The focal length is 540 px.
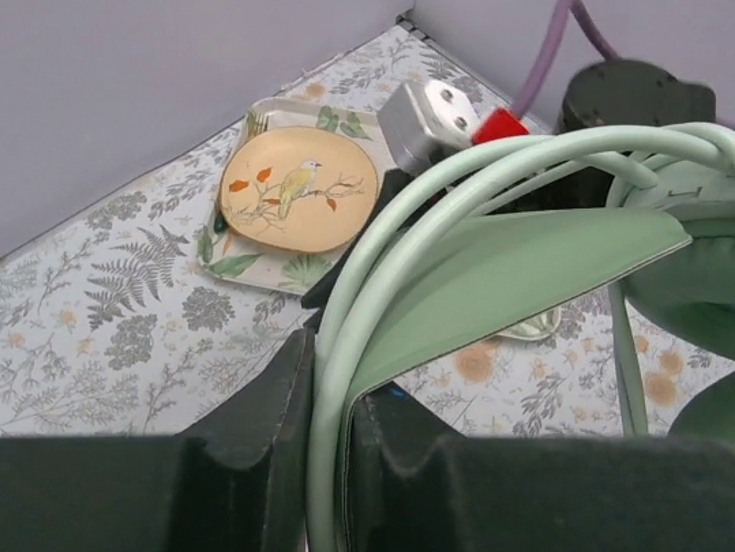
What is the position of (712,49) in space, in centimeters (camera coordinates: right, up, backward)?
(40.4, 26.5, -64.8)

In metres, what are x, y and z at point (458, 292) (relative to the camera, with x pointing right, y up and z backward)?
(0.019, -0.003, -0.113)

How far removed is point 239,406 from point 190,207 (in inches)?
25.23

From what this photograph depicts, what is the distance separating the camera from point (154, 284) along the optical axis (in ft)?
2.063

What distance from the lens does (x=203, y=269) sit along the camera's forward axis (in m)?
0.645

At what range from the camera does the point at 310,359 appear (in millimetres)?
119

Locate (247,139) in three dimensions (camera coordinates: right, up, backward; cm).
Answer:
(-16.6, 18.8, -73.1)

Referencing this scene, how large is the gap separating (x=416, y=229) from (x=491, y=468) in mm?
79

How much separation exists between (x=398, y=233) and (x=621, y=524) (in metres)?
0.091

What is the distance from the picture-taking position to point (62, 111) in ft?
1.881

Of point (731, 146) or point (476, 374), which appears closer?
point (731, 146)

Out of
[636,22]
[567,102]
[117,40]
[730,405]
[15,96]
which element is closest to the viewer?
[730,405]

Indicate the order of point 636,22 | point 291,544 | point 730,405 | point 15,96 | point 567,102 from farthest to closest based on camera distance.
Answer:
point 636,22
point 15,96
point 567,102
point 730,405
point 291,544

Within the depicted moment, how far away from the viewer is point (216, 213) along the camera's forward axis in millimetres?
665

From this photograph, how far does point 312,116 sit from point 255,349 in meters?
0.364

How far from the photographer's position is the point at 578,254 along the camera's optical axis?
11.6 centimetres

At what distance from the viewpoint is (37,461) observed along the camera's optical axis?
0.032 metres

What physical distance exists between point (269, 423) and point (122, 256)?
0.630 meters

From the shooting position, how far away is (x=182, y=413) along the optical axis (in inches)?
22.10

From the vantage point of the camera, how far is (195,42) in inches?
25.47

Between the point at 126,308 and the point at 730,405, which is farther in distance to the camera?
the point at 126,308

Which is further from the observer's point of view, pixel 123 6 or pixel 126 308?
pixel 126 308

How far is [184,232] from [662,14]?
642 mm
